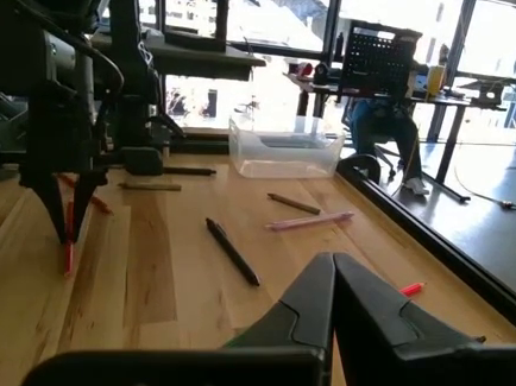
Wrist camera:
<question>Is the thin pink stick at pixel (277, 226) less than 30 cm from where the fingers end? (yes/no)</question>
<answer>No</answer>
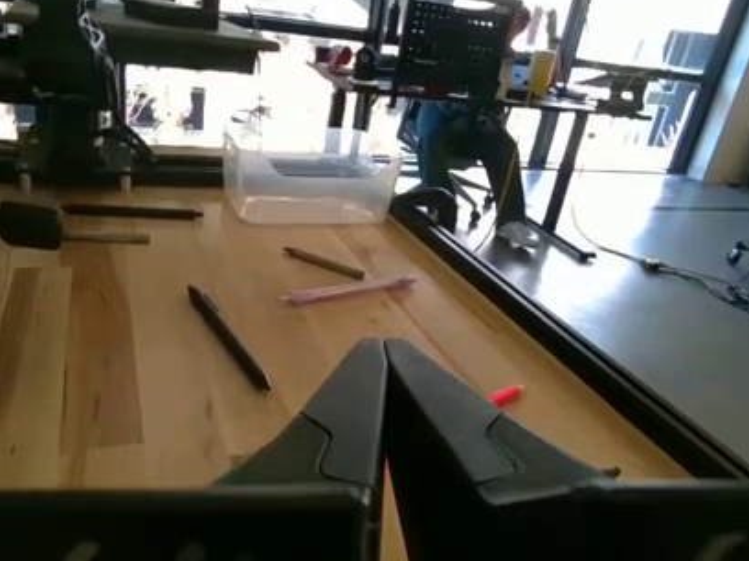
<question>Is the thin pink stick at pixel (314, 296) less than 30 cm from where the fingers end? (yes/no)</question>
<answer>No</answer>
